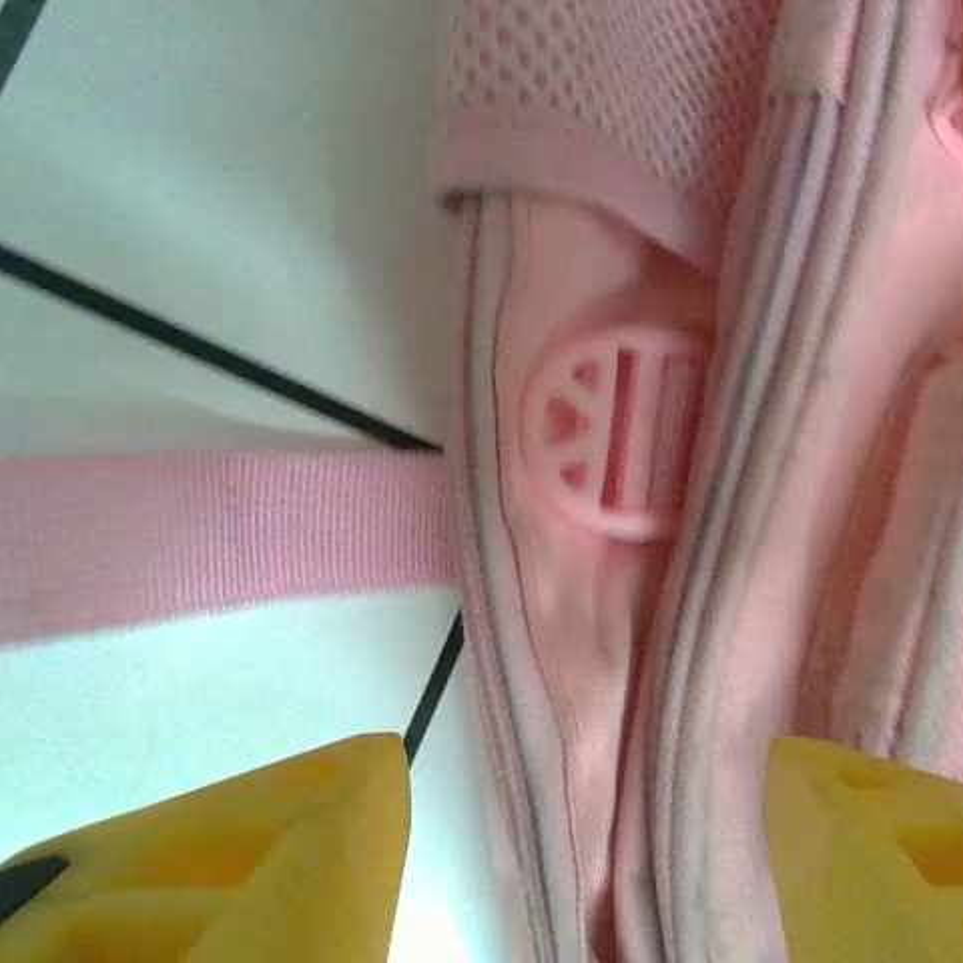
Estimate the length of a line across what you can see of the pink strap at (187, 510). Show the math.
True span ≈ 2.6 cm
Edges: (183, 455), (195, 613)
Span in pixels = √((195 - 183)² + (613 - 455)²) = 158 px
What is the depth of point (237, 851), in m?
0.073
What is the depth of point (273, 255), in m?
0.127
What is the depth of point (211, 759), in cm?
13.4
